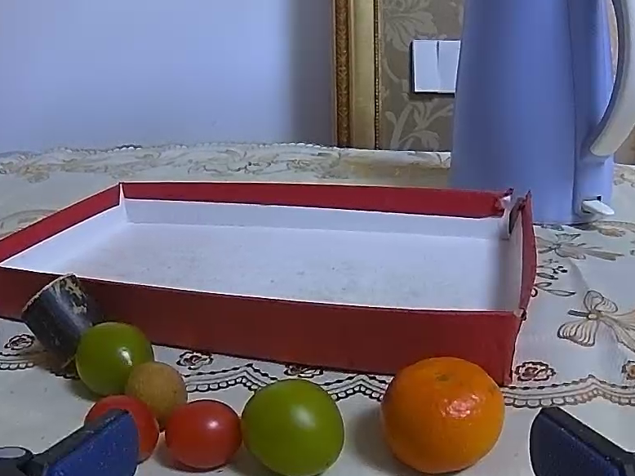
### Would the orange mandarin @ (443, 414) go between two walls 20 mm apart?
no

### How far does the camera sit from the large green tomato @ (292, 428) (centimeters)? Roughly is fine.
20 cm

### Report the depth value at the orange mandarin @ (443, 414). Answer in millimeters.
194 mm

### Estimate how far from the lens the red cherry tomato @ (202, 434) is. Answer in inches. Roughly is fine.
8 in

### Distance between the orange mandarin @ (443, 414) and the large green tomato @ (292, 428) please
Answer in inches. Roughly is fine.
2 in

